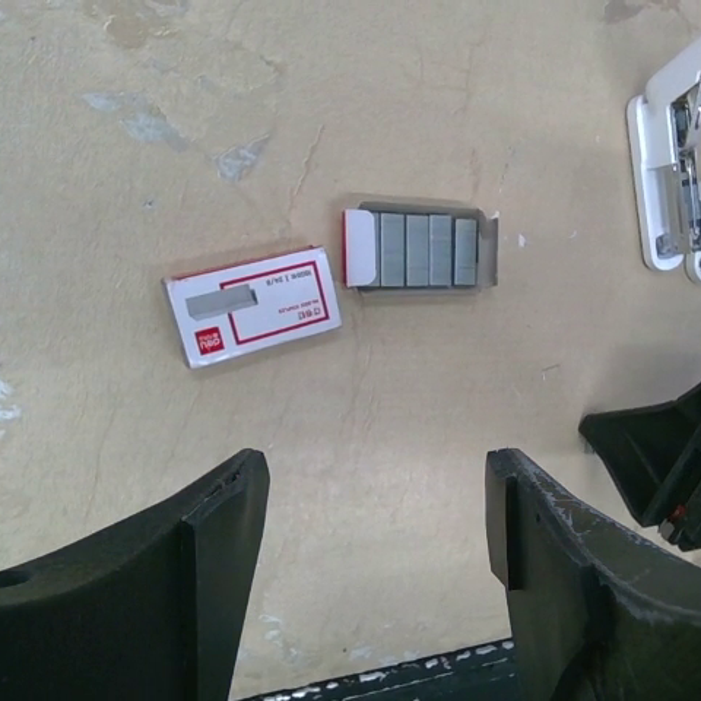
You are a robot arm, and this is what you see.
[request] Which of the red-and-white box or the white stapler is the shorter distance from the camera?
[reply] It's the red-and-white box.
[request] Is the breadth of the red-and-white box smaller than 2 cm? (Y/N)
[reply] N
[request] How long is the red-and-white box, as best you can tell?
[reply] I'd guess 6.8 cm.
[request] Report the depth value at the staples.
[reply] That's 31.0 cm.
[request] Say how far the red-and-white box at [253, 304] is from the white stapler at [662, 164].
[reply] Around 25.0 cm.
